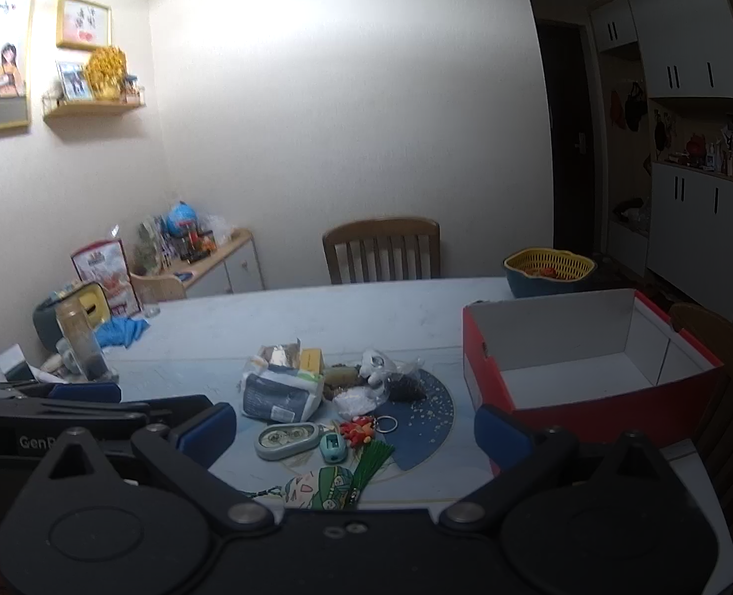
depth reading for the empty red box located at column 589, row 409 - 27.4 centimeters
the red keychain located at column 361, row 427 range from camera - 42.1 centimeters
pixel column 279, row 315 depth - 78.7 centimeters
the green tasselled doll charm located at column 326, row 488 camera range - 30.6 centimeters
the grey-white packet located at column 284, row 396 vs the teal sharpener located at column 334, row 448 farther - the grey-white packet
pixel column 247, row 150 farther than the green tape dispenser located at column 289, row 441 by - 99.1 centimeters
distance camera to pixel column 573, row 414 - 27.7 centimeters
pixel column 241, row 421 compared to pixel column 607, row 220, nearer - pixel column 241, row 421
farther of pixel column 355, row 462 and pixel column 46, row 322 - pixel column 46, row 322
